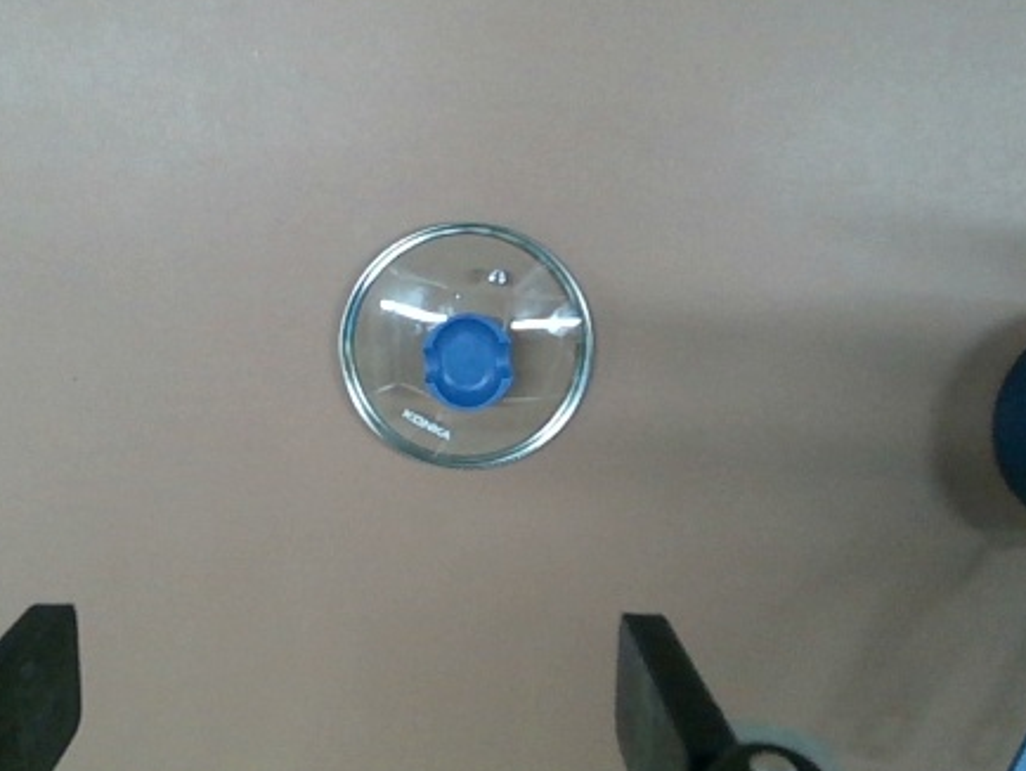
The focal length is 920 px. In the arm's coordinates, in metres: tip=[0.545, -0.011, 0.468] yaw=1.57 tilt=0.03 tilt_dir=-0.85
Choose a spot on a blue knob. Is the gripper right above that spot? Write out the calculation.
Blue knob: at (471, 370)
Spot straight below the gripper: (407, 337)
Error right in the image: about 0.041 m
Error up in the image: about -0.014 m
Image right, in the arm's axes = (cos(yaw), sin(yaw)) = (cos(1.57), sin(1.57)) = (0.001, 1.000)
Image up, in the arm's axes = (-sin(yaw), cos(yaw)) = (-1.000, 0.001)
Move = error right * image right + error up * image up = 0.041 * (0.001, 1.000) + (-0.014) * (-1.000, 0.001) = (0.014, 0.041) m
New position = tip + move = (0.545, -0.011) + (0.014, 0.041) = (0.559, 0.030) m
Length of the move = sqrt(0.014^2 + 0.041^2) = 0.043 m
Lined up (within 0.02 m)? 0.043 >= 0.02, so no
